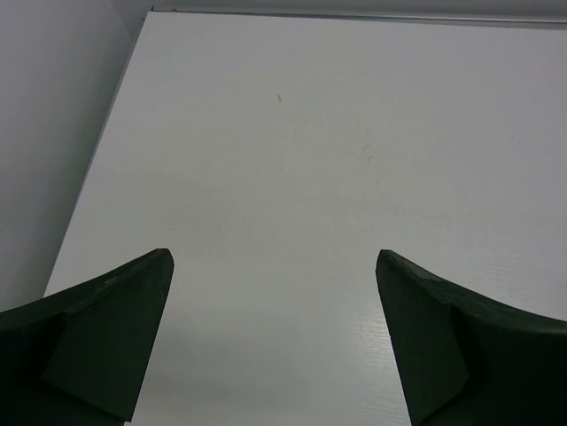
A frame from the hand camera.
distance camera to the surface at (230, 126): 46.5 cm.
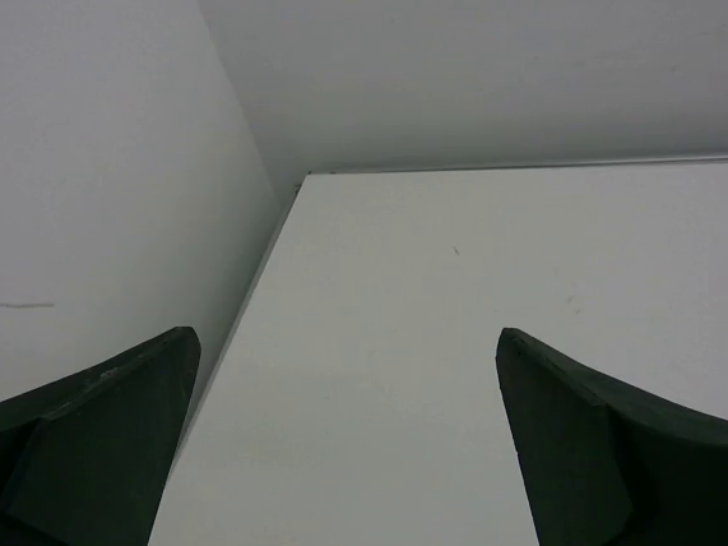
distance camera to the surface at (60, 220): 45.1 cm.
